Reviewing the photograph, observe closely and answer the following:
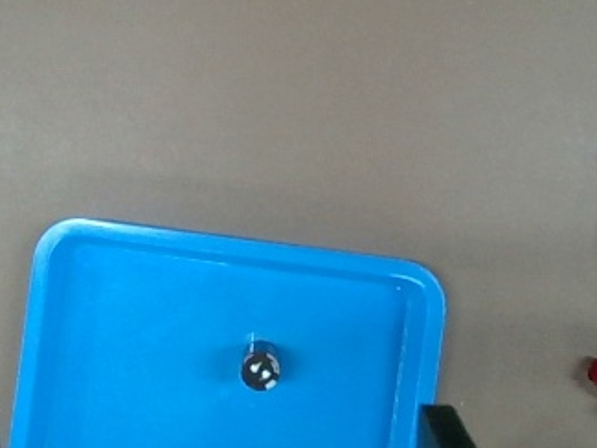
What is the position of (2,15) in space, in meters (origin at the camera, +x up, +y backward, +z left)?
(0.179, -0.585, 0.254)

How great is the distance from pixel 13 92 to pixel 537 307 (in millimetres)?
480

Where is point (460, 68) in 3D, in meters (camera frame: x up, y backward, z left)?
(0.132, -0.605, -0.136)

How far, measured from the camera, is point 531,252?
0.615 metres

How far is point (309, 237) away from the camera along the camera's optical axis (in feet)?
1.989

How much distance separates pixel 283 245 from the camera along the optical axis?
0.575 metres

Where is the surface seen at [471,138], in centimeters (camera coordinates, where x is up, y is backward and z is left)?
(7.3, -60.8, -14.5)

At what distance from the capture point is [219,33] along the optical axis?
595 mm

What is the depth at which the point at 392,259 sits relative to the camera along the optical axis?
579mm

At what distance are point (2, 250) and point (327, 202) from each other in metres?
0.280

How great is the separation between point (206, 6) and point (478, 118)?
9.83 inches

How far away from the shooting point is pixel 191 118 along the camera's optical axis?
0.597 m

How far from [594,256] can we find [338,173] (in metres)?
0.226

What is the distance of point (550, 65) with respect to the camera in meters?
0.608

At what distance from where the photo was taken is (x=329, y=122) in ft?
1.976

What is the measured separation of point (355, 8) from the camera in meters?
0.599

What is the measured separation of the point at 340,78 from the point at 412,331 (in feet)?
0.718
